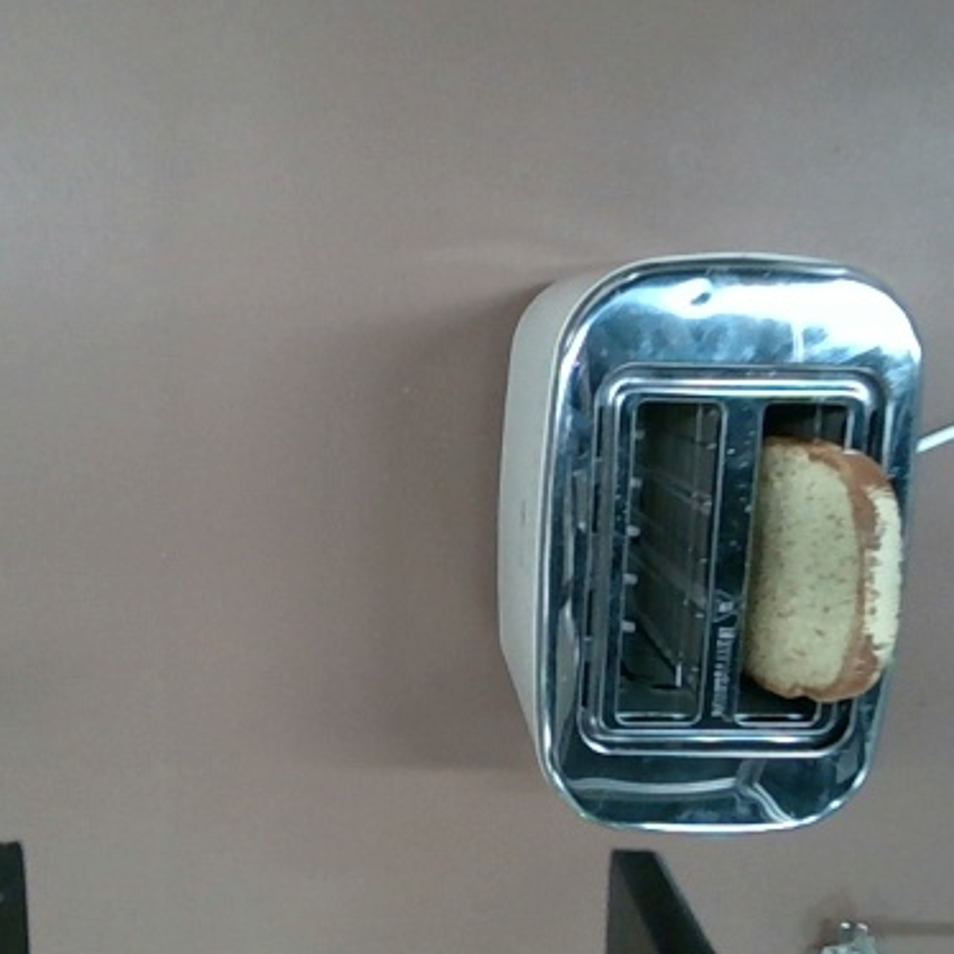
Where, left or right, would the toaster be in a top-bottom flipped copy of the picture?

right

Suppose the right side of the image were blacked out. Would the toaster be hidden?

yes

